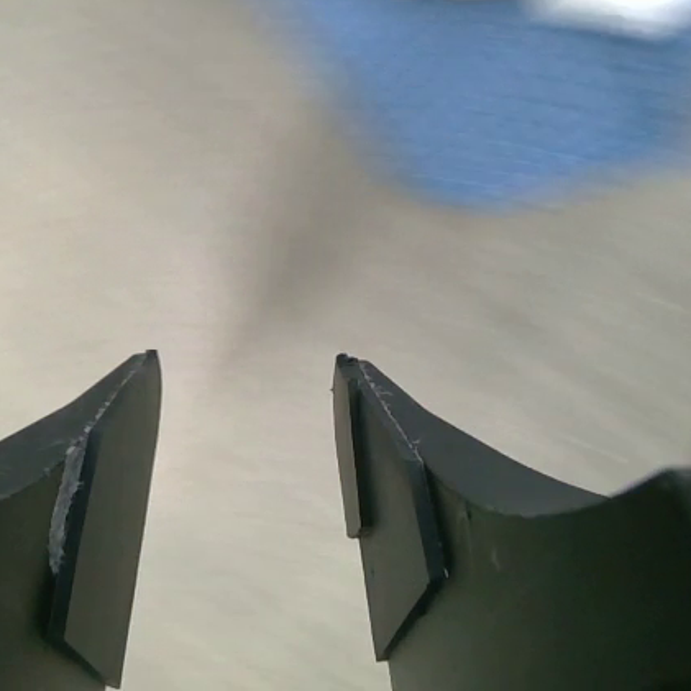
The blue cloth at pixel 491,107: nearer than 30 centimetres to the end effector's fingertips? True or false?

True

